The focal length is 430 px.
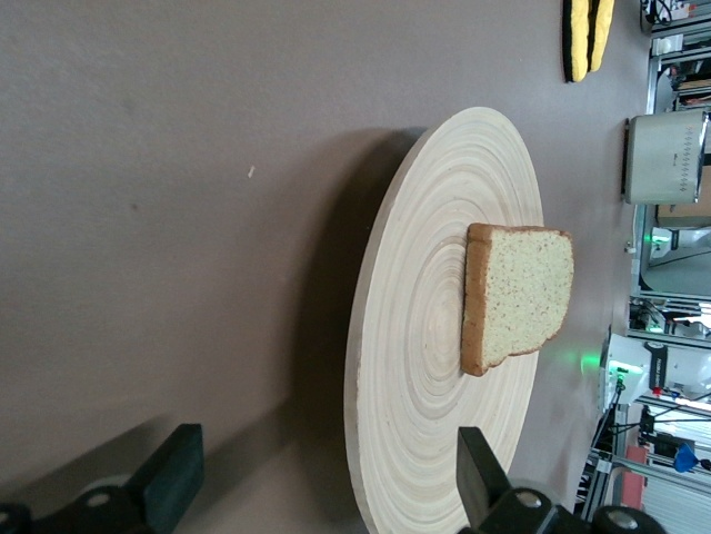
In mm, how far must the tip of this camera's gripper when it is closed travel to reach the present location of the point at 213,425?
47

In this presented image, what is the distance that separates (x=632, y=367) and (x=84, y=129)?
1.357m

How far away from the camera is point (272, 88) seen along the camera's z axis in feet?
0.588

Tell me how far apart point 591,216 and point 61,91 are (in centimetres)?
93.5

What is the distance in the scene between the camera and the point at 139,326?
142 mm

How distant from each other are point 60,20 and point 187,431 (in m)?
0.126

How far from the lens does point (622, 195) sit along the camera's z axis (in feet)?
4.265

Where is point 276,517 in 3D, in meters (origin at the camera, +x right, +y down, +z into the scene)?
(-0.039, 0.115, 0.200)

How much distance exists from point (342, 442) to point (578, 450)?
3.142ft

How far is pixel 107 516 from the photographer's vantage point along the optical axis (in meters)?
0.096

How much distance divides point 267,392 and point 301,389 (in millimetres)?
23

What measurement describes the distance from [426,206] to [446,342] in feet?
0.374

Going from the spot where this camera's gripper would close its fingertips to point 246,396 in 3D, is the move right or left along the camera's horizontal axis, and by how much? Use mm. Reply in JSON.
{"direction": "left", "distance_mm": 37}

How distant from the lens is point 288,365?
0.659ft

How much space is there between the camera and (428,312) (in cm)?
28.8

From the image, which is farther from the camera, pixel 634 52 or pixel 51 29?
pixel 634 52

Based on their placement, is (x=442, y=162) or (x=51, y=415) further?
(x=442, y=162)

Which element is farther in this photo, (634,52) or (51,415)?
(634,52)

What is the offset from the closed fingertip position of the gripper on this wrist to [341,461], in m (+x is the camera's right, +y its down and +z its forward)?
(0.000, 0.045, 0.079)

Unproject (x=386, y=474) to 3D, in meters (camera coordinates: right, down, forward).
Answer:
(0.014, 0.105, 0.223)

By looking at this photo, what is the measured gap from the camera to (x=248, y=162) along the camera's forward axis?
6.78 inches

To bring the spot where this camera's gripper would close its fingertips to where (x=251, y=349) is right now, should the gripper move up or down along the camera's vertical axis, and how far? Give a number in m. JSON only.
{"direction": "up", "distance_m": 0.029}

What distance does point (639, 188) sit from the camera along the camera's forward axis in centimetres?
121.3

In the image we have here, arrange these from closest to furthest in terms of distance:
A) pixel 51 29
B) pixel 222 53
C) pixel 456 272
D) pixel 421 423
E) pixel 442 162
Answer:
pixel 51 29 < pixel 222 53 < pixel 442 162 < pixel 421 423 < pixel 456 272

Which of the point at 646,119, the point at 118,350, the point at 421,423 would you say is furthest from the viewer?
the point at 646,119

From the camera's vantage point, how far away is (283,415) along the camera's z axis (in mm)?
201

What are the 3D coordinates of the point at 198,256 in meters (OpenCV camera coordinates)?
(-0.059, -0.006, 0.158)
